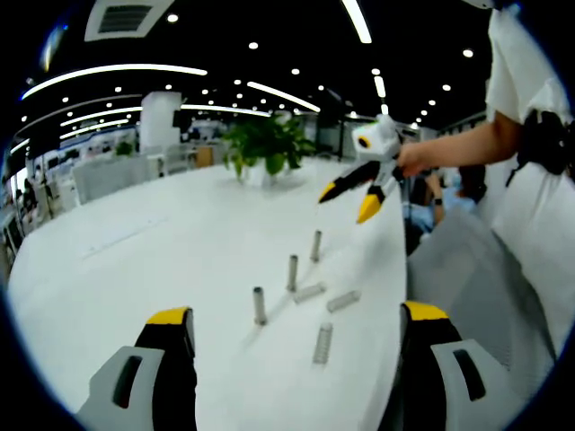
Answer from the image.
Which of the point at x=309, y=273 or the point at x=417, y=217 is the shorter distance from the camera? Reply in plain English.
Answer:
Weighing the point at x=309, y=273 against the point at x=417, y=217 for camera distance, the nearer is the point at x=309, y=273.
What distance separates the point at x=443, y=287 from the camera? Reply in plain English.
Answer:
The range from the camera to the point at x=443, y=287 is 211 millimetres.
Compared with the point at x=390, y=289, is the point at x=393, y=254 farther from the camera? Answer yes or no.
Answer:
yes
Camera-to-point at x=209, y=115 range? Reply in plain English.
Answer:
The point at x=209, y=115 appears at a camera distance of 5006 millimetres.
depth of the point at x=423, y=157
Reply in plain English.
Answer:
The point at x=423, y=157 sits 282 millimetres from the camera.
